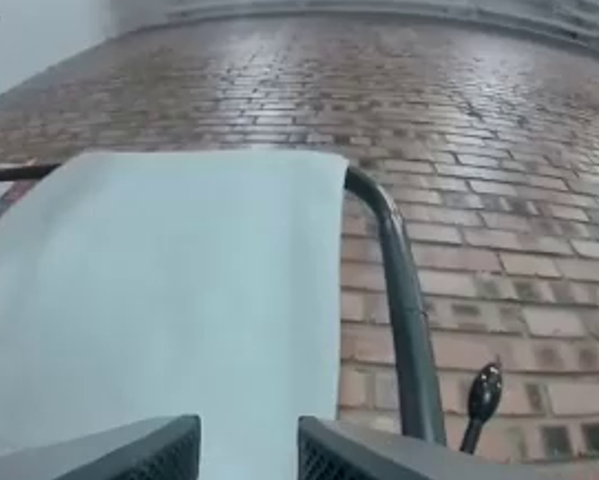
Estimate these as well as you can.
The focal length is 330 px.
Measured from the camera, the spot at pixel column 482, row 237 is 60.4 centimeters away.
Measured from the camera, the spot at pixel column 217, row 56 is 171.4 centimeters away.
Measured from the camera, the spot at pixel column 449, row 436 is 35.2 centimeters away.
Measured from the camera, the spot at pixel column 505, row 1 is 331.2 centimeters away.
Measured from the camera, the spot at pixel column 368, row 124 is 95.7 centimeters away.
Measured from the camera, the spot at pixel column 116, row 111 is 113.1 centimeters away.
